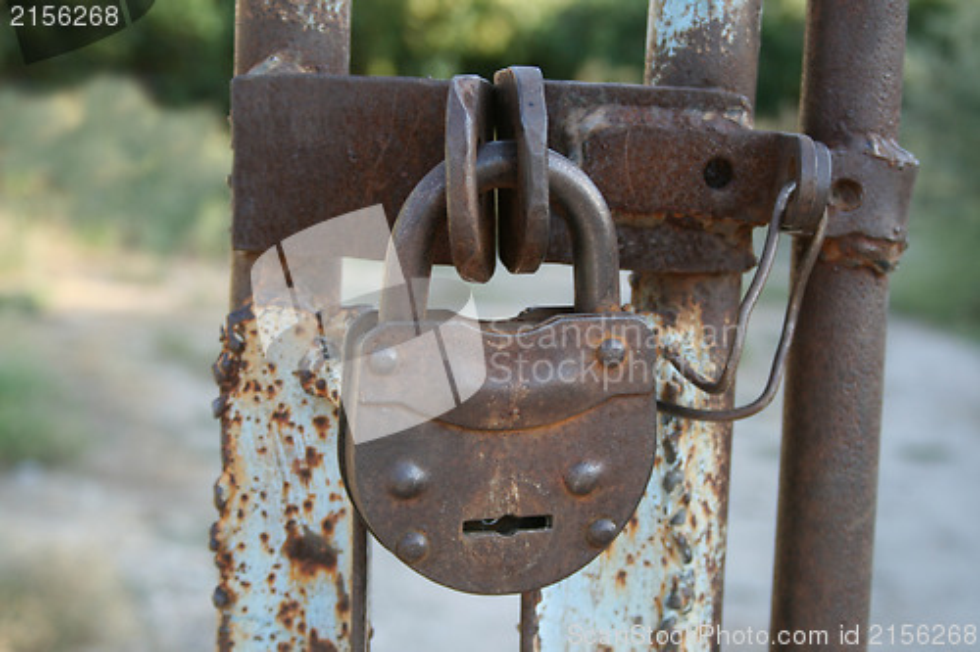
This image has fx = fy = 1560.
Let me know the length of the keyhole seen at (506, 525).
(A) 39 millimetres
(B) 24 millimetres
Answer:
B
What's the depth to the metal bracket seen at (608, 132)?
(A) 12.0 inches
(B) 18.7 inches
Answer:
B
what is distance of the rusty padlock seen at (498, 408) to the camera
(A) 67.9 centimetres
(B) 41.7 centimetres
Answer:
B
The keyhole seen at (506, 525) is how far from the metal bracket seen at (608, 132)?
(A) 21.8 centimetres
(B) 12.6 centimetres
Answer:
B
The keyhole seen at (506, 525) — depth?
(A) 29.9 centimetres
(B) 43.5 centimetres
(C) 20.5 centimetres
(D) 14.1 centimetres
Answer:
B
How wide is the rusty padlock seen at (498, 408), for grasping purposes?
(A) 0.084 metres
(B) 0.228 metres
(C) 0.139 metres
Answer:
A
